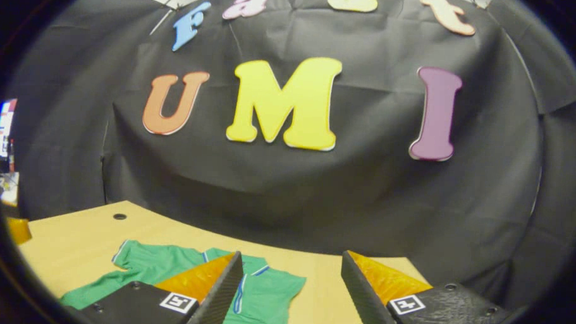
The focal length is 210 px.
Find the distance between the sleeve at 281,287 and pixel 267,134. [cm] 46.9 cm
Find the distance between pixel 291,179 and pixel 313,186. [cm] 6.9 cm
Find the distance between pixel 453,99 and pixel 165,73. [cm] 110.2 cm
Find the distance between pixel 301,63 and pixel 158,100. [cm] 61.0 cm
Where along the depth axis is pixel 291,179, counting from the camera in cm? 57.7 cm
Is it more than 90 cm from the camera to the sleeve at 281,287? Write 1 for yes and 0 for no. 0
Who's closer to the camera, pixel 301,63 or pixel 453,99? pixel 453,99
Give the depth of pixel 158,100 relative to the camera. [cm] 69.6 cm
